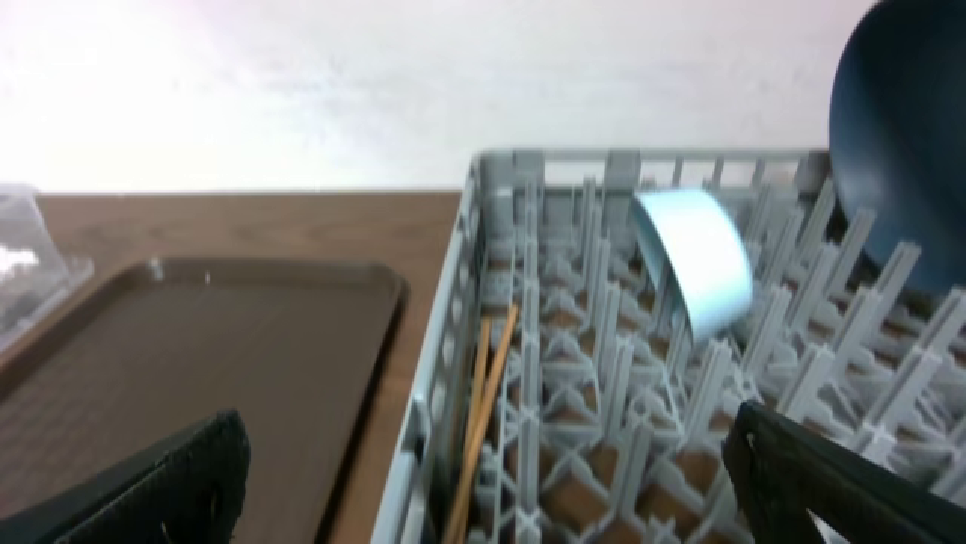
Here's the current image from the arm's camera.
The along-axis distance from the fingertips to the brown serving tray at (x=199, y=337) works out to 28.8 cm.
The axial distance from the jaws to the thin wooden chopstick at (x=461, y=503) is 12.0 cm.
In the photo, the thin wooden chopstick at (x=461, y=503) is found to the left of the gripper.
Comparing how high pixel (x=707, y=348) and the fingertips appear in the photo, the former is higher.
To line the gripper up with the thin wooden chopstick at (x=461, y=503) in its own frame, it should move 1.0 cm to the left and 15.9 cm down.
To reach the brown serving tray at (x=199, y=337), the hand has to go left.
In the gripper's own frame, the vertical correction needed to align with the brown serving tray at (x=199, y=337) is 15.9 cm down.
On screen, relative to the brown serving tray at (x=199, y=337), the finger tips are lower.
